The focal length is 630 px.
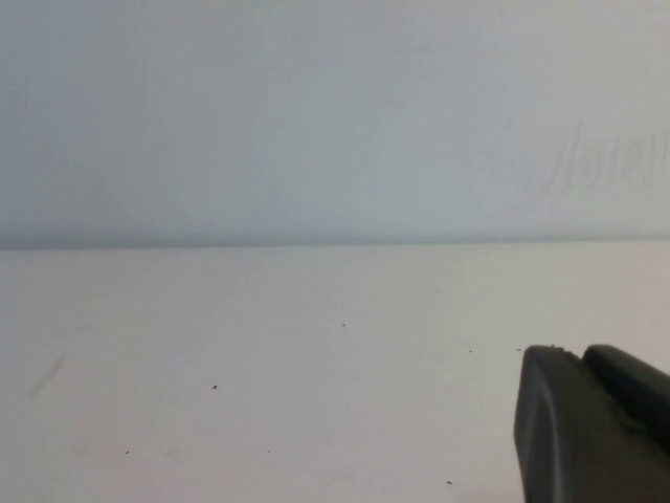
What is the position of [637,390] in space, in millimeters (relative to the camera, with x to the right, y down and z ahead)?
(44, 19, 91)

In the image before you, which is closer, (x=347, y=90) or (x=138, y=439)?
(x=138, y=439)

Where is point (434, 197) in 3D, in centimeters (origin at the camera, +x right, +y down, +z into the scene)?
(12.7, -7.6, 77.2)

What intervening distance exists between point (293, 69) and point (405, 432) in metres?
0.419

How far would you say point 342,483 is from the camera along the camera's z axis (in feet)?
1.380

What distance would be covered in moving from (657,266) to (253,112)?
1.615 ft

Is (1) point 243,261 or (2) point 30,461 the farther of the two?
(1) point 243,261

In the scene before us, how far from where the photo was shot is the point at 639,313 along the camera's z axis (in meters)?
0.622

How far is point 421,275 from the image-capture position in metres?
0.732

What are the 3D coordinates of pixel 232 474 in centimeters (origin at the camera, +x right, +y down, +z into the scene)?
(-6.7, 14.6, 43.3)

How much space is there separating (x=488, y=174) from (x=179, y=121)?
14.47 inches

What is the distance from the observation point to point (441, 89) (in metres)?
0.703

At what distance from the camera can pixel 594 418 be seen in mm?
82

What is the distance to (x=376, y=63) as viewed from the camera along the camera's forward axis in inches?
27.18

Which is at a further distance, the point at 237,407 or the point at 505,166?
the point at 505,166

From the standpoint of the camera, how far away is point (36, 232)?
0.818 meters

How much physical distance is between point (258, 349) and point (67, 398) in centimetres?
16.5

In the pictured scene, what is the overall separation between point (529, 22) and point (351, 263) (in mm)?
329

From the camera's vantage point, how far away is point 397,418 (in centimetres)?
48.3

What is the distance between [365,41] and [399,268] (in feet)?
0.848

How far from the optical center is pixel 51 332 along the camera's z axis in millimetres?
634
